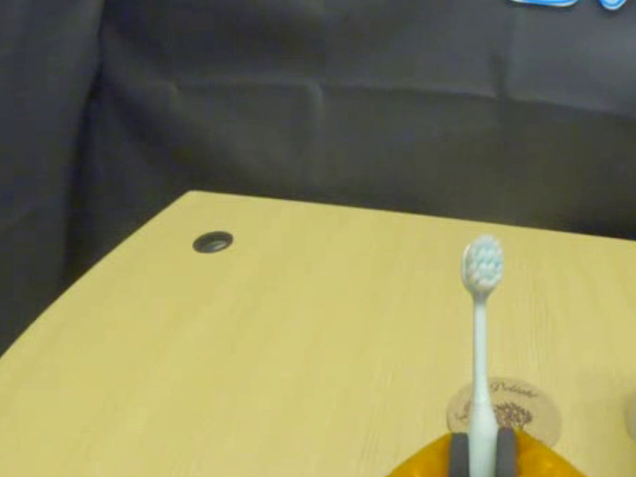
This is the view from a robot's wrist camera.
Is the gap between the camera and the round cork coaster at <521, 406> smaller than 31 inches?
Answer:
yep
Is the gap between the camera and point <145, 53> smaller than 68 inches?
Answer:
yep
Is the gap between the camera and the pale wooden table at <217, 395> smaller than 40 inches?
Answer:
yep
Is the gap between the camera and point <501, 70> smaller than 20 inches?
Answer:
nope
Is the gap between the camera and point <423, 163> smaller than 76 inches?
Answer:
yep
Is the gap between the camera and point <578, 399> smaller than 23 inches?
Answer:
yep
